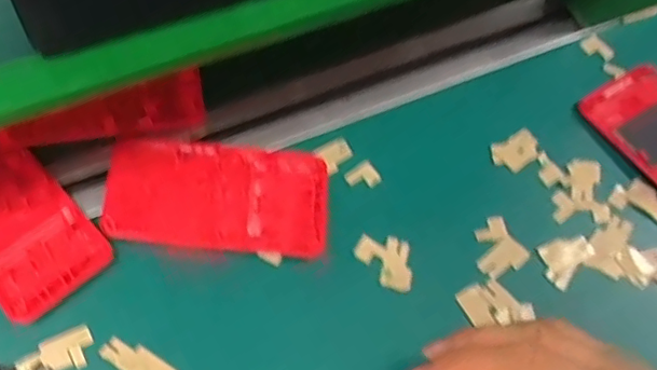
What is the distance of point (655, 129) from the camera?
41.1 cm

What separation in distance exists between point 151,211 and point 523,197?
0.704 feet

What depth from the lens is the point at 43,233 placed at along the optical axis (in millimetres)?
316

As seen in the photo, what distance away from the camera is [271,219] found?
1.139 ft

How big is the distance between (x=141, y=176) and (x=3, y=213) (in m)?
0.078

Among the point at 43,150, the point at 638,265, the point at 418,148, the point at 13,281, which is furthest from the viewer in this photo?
the point at 418,148

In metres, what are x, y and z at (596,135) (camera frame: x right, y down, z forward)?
(0.156, -0.029, 0.411)

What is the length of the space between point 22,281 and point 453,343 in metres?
0.215

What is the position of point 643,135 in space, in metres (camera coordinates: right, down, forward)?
(0.182, -0.029, 0.410)

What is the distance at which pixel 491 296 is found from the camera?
1.158ft

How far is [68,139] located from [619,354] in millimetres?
289

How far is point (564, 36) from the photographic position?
0.444 meters

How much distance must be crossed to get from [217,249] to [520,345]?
0.505 ft

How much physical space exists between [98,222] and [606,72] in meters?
0.329

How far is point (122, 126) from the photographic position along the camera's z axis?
348 mm

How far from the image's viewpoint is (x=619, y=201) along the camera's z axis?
15.40 inches

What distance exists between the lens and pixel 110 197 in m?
0.332

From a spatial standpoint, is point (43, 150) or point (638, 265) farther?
point (638, 265)

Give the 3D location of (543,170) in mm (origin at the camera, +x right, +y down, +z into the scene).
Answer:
(122, -8, 395)

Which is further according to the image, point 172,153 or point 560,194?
point 560,194

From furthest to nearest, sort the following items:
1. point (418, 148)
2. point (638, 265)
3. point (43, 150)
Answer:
point (418, 148)
point (638, 265)
point (43, 150)

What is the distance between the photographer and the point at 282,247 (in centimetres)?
34.0
